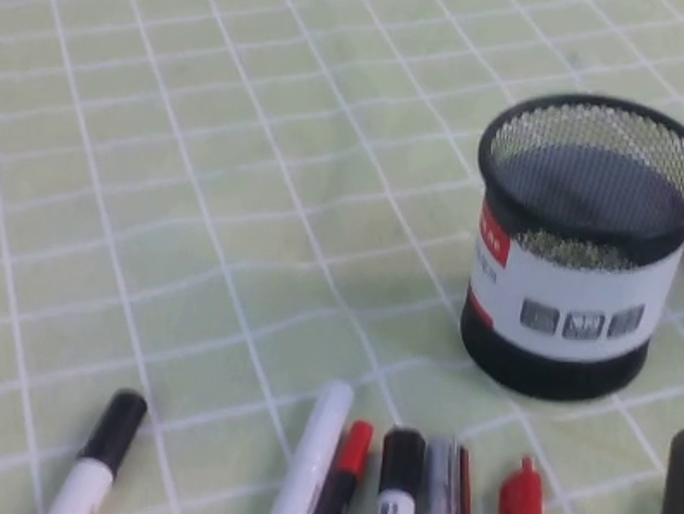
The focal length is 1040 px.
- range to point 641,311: 41 cm
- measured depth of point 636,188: 44 cm
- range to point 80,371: 45 cm
